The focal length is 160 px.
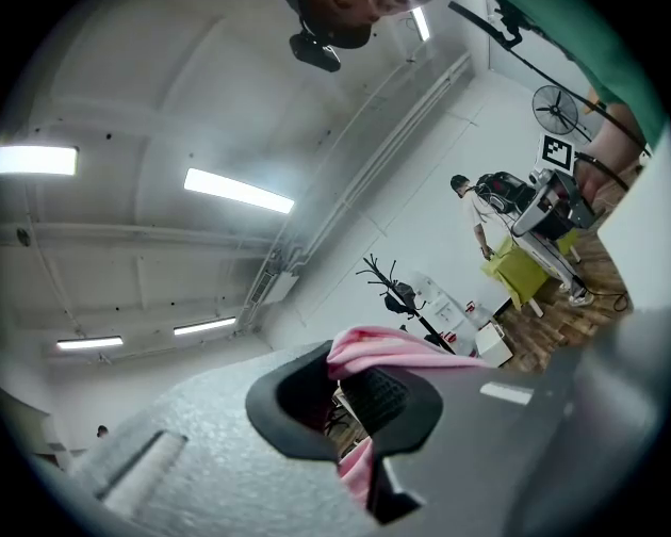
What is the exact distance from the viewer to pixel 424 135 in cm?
208.6

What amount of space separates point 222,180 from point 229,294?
9.294ft

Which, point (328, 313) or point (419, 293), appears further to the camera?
point (328, 313)

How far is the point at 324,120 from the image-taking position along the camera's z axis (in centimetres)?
202.2

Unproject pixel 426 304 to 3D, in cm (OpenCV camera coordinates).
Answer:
(134.3, 53.4, 217.0)

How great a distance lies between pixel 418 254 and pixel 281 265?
8.170 ft

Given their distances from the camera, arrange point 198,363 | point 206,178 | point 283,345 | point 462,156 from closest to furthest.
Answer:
point 206,178 < point 462,156 < point 198,363 < point 283,345

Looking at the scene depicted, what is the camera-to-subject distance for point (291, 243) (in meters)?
2.939

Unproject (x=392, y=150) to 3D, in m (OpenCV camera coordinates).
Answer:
(0.887, -1.827, 2.079)

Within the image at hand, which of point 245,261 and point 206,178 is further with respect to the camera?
point 245,261

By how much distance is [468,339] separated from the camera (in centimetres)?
168.1

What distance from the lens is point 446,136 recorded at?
1887mm

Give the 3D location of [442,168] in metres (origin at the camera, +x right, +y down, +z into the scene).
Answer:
(1.693, -1.566, 2.010)

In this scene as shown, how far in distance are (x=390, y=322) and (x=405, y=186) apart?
228.2 centimetres

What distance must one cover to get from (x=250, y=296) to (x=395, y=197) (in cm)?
336.3

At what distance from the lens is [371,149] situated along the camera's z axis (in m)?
2.488

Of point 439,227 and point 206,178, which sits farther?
point 439,227

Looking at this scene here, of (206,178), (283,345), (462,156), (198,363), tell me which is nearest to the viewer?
(206,178)

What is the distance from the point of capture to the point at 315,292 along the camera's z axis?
345.9cm

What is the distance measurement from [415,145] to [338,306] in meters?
3.319

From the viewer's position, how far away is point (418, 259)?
231.6 centimetres

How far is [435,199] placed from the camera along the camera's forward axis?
212.3cm

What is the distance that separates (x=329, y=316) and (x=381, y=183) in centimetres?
276.2
